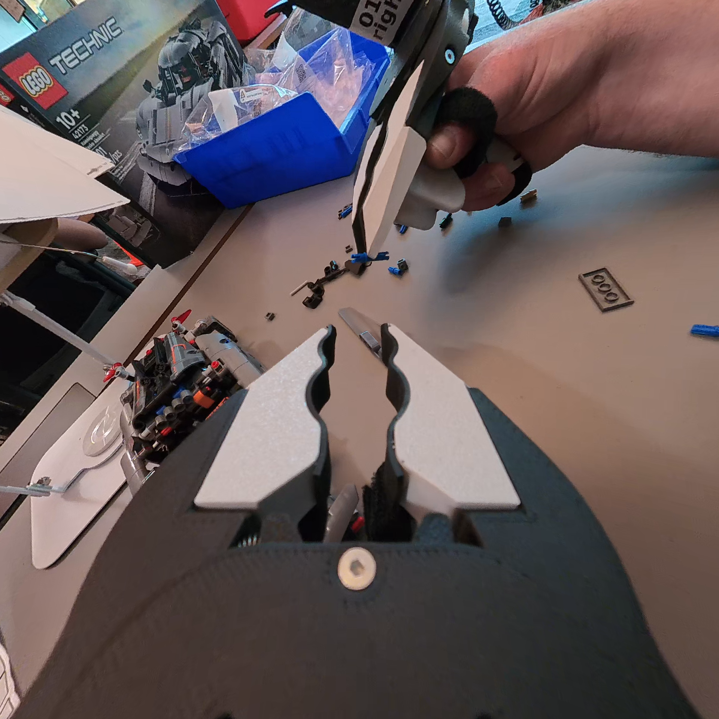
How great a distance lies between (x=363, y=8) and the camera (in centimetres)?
18.5

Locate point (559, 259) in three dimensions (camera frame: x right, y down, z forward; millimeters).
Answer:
(142, -71, 215)

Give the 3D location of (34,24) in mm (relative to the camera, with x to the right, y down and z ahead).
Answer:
(-4571, -4713, 4240)

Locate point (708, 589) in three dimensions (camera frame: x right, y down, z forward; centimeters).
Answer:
(13.4, 8.8, 11.6)

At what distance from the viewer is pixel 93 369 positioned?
17.54 inches

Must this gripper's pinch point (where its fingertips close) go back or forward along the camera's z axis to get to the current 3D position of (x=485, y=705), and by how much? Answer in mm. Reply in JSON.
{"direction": "back", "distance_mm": 115}

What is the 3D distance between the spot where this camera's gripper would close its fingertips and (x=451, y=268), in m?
0.14

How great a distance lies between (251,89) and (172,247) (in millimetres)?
264

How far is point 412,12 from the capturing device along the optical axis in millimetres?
188

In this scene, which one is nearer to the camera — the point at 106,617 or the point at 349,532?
the point at 106,617

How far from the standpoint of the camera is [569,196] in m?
0.24

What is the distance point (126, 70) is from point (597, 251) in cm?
61.9

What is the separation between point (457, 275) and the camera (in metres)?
0.25

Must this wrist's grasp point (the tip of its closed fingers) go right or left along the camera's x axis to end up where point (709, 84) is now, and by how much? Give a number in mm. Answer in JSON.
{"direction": "right", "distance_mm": 186}

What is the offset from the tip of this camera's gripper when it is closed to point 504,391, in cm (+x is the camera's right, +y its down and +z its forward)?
(8.9, 3.5, 3.3)

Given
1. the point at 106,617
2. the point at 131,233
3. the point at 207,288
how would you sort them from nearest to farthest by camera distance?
the point at 106,617 → the point at 207,288 → the point at 131,233

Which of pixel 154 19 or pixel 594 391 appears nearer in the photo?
pixel 594 391

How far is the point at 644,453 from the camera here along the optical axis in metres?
0.14

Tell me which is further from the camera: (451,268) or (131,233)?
(131,233)

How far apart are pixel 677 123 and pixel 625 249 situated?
7.0cm

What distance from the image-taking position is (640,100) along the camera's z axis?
176 millimetres

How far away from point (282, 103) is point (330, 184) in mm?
102

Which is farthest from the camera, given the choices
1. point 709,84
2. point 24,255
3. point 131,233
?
point 131,233

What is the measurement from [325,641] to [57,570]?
37.8 centimetres

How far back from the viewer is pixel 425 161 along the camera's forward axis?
17.0 cm

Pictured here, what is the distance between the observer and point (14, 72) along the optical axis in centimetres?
33.2

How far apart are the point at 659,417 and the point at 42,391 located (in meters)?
1.46
